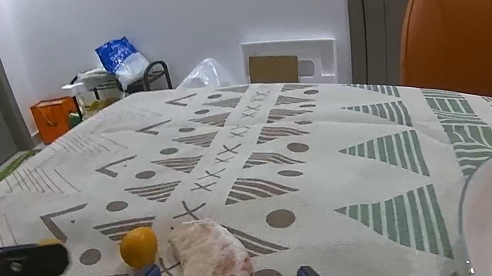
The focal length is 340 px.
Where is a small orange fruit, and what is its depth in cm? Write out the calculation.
Location: (138, 246)
Opposite edges: (120, 256), (157, 240)
Size in pixels = sqrt((157 - 120)^2 + (256 - 240)^2) = 40 px
Real size ≈ 2.6 cm
Depth = focal length * real size / size in pixels = 340 * 2.6 / 40 = 22.1 cm
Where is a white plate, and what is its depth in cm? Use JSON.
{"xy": [488, 253], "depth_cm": 14.0}
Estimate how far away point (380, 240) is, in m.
0.19
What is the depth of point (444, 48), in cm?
47.4
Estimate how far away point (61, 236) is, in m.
0.25
